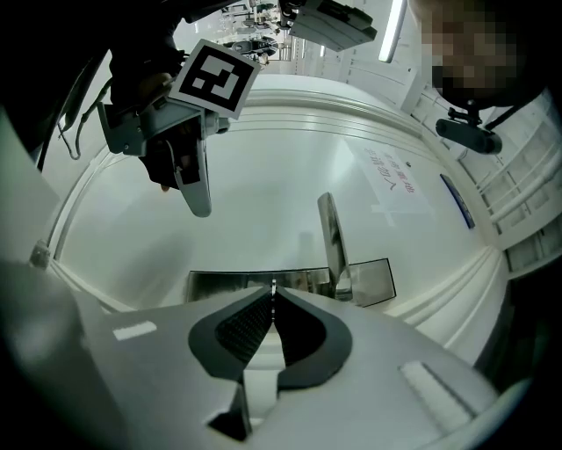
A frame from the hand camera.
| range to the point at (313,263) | 19 cm |
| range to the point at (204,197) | 15 cm |
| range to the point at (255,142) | 35 cm |
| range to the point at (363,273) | 18 cm |
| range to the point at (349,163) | 32 cm |
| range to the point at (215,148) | 33 cm |
